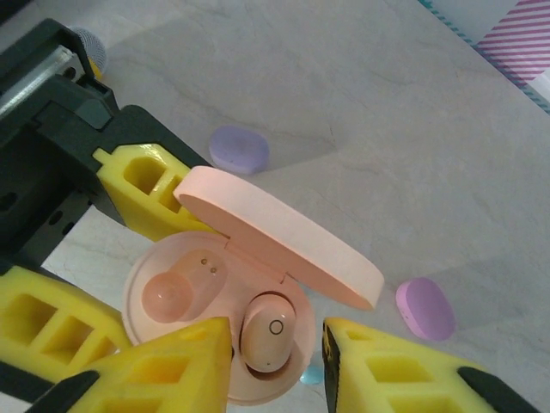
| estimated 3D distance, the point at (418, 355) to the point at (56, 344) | 8.8 cm |
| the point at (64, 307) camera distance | 8.7 cm |
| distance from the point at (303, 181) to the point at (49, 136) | 28.1 cm |
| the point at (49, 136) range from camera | 9.3 cm |
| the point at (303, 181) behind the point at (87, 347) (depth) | 26.8 cm |
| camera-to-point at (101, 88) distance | 12.4 cm |
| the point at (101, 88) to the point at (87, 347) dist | 9.0 cm |
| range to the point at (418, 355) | 6.9 cm |
